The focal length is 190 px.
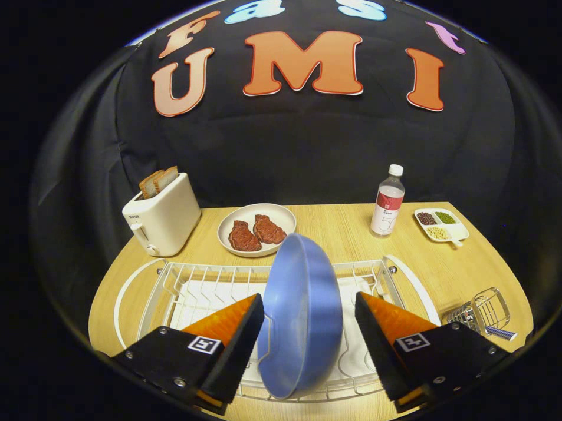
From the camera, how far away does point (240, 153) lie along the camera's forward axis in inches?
23.85

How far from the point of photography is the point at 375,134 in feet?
1.649

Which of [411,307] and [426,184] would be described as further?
[426,184]

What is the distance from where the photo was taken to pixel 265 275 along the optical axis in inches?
14.03

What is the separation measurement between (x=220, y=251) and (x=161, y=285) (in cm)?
19.0

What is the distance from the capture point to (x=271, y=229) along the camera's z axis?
47.0cm

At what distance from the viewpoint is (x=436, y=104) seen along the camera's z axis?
37.9 centimetres

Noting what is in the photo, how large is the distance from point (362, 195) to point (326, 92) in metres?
0.417

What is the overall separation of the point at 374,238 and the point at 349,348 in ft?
0.999

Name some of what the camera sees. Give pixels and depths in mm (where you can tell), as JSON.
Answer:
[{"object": "table", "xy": [337, 229], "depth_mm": 472}, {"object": "rack", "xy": [184, 282], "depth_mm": 342}, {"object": "blue plate", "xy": [302, 311]}]

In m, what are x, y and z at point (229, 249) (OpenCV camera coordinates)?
(-0.114, 0.095, 0.405)

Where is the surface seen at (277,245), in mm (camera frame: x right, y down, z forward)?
(-8, 84, 397)

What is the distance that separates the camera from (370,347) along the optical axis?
7.7 centimetres

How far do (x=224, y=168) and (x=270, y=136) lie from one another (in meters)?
0.204

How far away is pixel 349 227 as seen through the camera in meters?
0.474

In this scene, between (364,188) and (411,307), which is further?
(364,188)

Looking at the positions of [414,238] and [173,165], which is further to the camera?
[173,165]

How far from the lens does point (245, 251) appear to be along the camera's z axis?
40.8 centimetres
